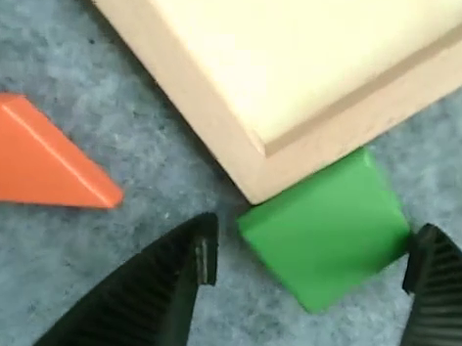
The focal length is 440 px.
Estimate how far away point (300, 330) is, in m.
0.13
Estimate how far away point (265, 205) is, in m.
0.11
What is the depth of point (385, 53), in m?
0.10
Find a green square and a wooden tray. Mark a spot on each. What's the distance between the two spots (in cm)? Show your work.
Green square: at (331, 231), depth ≈ 10.6 cm
Wooden tray: at (290, 55), depth ≈ 10.0 cm
Difference in the image plane ≈ 4.2 cm
Depth difference = 10.6 - 10.0 = 0.6 cm
Total distance = √(difference in the image plane² + depth difference²) = √(4.2² + 0.6²) = 4.2 cm
